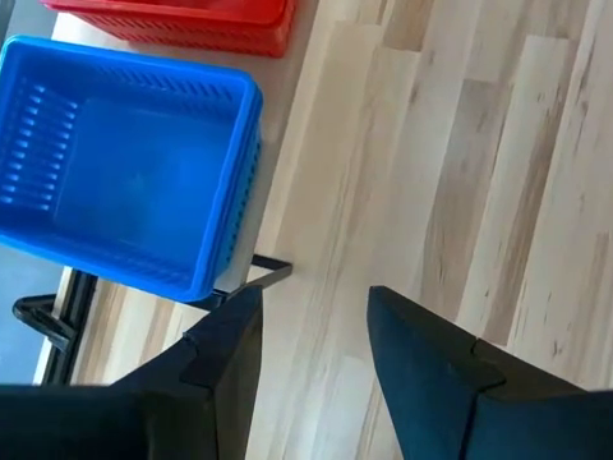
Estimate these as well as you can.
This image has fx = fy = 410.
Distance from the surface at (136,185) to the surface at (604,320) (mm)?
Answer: Just about 387 millimetres.
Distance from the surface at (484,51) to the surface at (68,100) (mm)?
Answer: Just about 359 millimetres.
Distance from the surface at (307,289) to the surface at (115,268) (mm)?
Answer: Just about 217 millimetres.
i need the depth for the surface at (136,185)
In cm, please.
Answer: Maybe 26.7 centimetres.
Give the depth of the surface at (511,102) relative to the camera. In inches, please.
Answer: It's 15.2 inches away.
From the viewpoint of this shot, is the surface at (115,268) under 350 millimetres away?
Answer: Yes.
